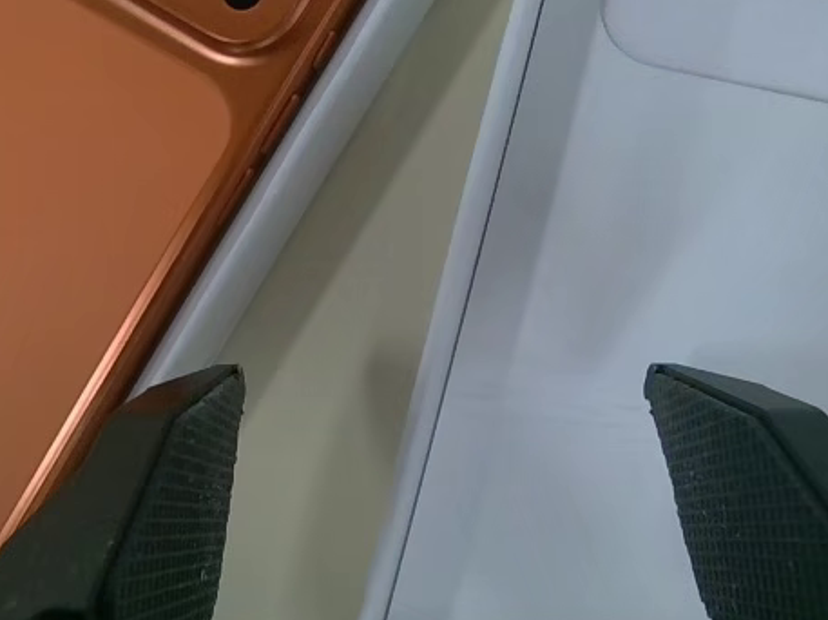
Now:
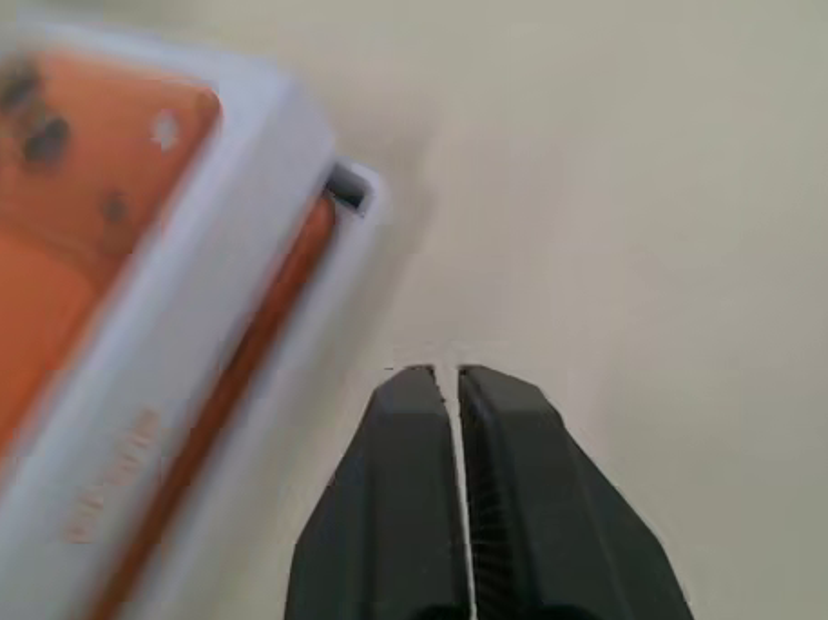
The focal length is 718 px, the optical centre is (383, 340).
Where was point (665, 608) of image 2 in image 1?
on the gripper
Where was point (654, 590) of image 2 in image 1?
on the gripper
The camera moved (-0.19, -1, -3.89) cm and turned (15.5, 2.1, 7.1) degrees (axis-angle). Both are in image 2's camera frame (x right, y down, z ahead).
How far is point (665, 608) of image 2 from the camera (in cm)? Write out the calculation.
In image 1: it moves with the camera, so can't triangulate
Depth ≈ 6.0 cm
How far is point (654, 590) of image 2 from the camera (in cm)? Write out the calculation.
In image 1: it moves with the camera, so can't triangulate
Depth ≈ 6.2 cm
